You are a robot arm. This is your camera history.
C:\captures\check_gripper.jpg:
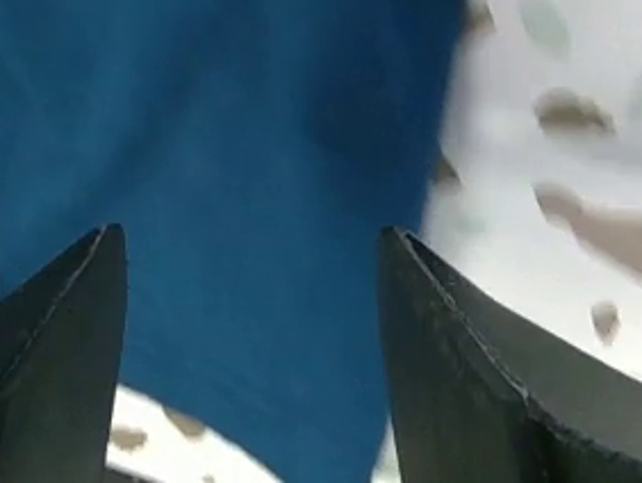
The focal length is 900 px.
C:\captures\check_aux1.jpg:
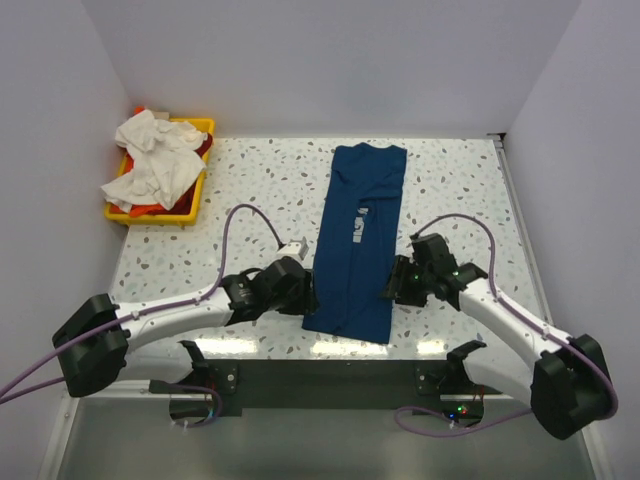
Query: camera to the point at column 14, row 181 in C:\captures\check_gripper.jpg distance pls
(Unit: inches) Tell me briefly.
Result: Approximately 8.6 inches.
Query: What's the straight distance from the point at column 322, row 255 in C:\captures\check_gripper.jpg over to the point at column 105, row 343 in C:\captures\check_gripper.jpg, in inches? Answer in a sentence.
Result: I get 3.2 inches.
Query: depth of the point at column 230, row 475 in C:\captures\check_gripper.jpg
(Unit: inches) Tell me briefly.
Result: Looks like 10.7 inches.
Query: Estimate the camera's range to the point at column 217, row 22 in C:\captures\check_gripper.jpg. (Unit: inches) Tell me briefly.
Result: Estimated at 6.9 inches.
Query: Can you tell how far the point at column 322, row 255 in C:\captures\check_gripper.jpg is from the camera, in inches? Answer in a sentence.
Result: The point at column 322, row 255 in C:\captures\check_gripper.jpg sits about 7.9 inches away.
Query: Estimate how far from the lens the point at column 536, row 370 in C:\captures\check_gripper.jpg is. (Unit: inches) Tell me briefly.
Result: Maybe 3.5 inches.
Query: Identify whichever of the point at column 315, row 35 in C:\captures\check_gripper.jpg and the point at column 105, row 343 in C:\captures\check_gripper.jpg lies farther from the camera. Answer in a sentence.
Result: The point at column 315, row 35 in C:\captures\check_gripper.jpg is more distant.
